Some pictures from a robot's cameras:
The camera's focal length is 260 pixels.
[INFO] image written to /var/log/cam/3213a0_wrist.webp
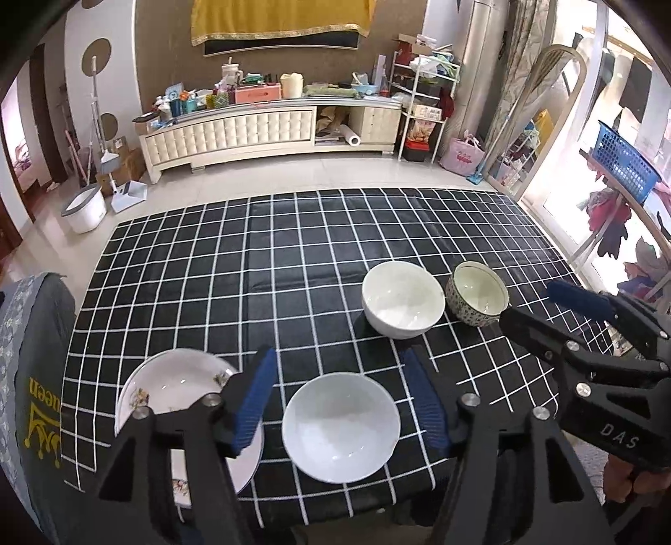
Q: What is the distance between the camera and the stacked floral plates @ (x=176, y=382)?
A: Approximately 24.2 cm.
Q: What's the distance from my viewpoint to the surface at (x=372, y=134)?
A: Roughly 154.7 cm.
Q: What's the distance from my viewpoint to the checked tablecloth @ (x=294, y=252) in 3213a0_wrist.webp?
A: Its depth is about 42.6 cm.
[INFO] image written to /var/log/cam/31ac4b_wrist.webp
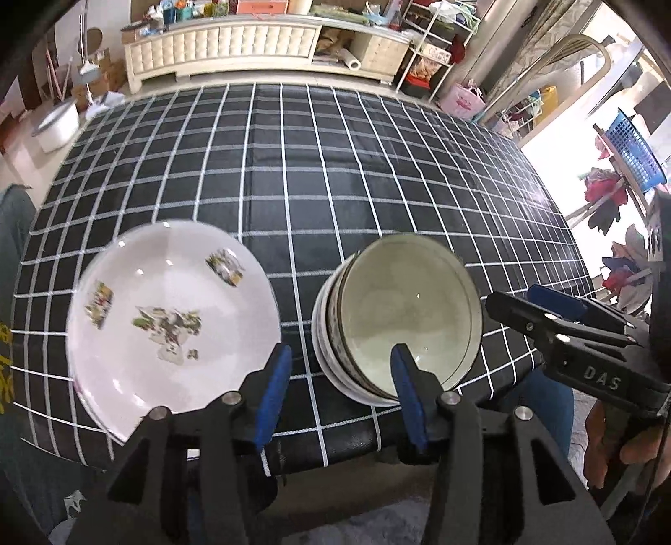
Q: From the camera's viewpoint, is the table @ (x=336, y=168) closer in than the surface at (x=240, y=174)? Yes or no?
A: no
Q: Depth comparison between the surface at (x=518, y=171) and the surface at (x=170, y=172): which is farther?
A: the surface at (x=518, y=171)
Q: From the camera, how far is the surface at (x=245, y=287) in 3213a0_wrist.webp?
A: About 37.1 cm.
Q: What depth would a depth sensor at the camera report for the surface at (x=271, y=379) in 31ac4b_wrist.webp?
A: Depth: 9.0 cm.
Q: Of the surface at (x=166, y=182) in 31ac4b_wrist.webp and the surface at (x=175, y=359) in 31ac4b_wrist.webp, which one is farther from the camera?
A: The surface at (x=166, y=182) in 31ac4b_wrist.webp, I'd say.
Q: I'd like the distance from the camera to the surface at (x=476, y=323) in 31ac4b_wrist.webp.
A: Approximately 15.1 cm.
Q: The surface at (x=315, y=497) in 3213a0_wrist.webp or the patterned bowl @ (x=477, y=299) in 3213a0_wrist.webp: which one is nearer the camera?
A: That would be the surface at (x=315, y=497) in 3213a0_wrist.webp.
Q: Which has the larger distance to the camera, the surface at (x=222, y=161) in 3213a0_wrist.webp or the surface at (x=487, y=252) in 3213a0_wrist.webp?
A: Farther: the surface at (x=222, y=161) in 3213a0_wrist.webp
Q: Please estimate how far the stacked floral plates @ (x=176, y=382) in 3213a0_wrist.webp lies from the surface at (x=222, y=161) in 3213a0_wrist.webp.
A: It comes to 155.1 cm.
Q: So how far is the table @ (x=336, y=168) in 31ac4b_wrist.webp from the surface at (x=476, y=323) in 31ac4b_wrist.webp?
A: My estimate is 25.2 cm.
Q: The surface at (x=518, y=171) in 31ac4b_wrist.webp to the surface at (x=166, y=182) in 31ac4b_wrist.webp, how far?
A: Around 73.8 cm, point to point.
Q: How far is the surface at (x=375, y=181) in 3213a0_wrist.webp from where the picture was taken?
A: 144.3 cm, roughly.
